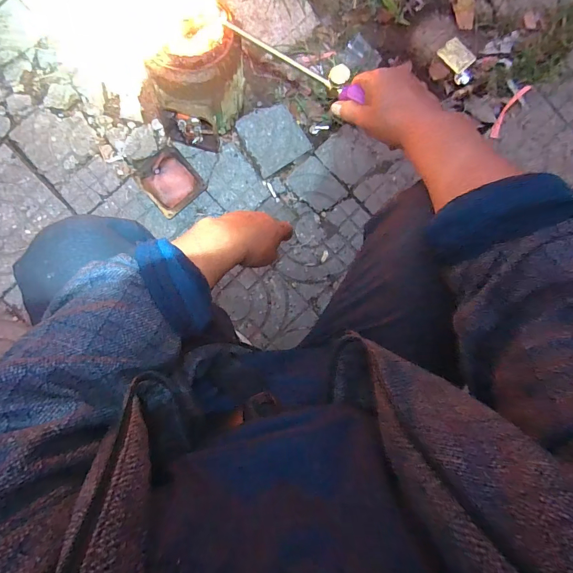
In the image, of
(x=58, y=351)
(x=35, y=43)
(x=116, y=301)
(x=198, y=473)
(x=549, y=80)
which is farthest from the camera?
(x=549, y=80)

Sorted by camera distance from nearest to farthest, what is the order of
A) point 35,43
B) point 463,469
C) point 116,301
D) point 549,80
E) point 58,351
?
1. point 463,469
2. point 58,351
3. point 116,301
4. point 35,43
5. point 549,80

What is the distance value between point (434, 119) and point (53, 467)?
1.464 feet

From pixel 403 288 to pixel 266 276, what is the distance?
1.401 ft

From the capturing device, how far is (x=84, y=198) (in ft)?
2.416

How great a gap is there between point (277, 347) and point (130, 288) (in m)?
0.549

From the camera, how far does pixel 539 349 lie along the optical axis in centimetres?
27.3

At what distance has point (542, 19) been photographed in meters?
0.889

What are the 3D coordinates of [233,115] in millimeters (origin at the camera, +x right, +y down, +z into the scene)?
(-113, -359, 709)

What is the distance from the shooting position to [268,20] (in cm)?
80.3

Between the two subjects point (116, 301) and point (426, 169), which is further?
point (426, 169)

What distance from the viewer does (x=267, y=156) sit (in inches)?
31.34

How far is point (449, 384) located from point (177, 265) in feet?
0.804

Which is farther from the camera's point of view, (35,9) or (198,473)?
(35,9)

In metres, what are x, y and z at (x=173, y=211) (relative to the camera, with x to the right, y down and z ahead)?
(-0.250, -0.164, 0.735)

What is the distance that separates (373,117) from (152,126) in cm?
54.4

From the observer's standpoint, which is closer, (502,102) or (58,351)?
(58,351)

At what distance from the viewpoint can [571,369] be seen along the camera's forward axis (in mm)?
250

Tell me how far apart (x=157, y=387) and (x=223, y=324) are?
41.4 cm

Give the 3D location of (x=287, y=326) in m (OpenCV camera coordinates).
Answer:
(-0.003, 0.090, 0.817)

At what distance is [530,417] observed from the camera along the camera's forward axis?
0.259 m

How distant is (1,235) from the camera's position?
71.2 cm

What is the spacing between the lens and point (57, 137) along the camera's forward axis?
28.32 inches
